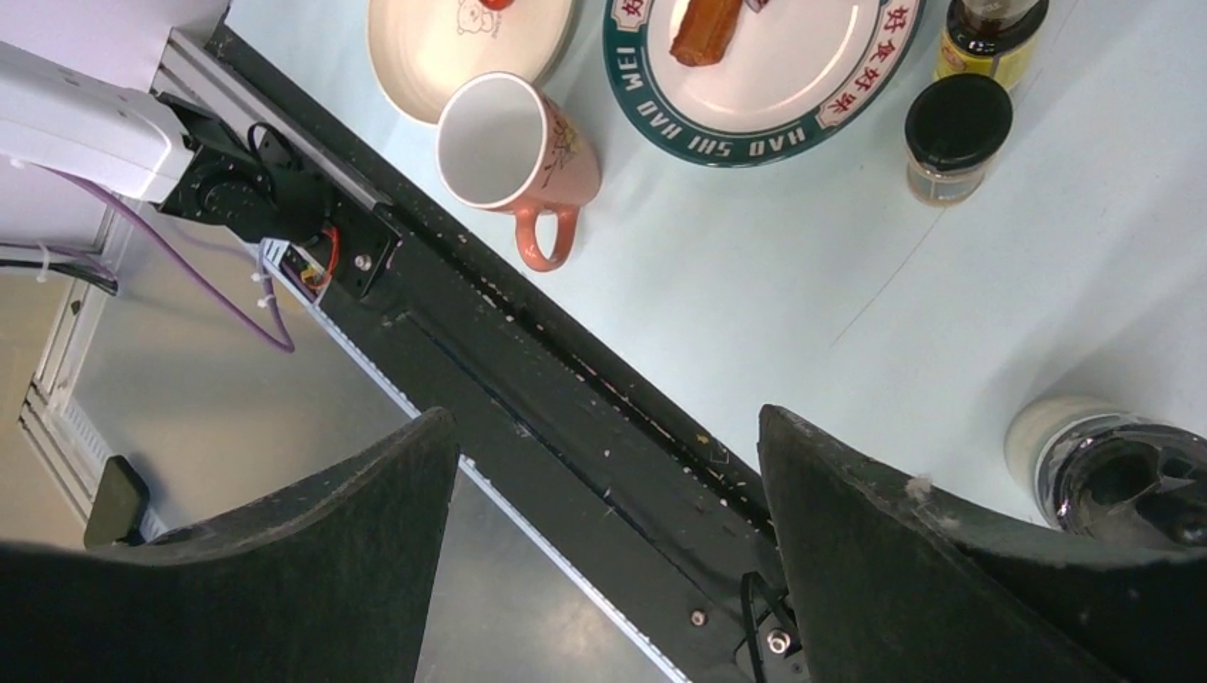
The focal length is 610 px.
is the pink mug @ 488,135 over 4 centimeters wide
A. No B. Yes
B
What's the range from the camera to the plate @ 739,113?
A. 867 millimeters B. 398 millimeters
B
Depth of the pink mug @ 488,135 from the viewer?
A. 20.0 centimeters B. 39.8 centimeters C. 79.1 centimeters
B
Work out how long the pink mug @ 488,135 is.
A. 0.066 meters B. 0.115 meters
B
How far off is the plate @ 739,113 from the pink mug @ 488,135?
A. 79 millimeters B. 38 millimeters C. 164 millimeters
C
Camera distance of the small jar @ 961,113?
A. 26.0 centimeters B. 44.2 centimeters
A
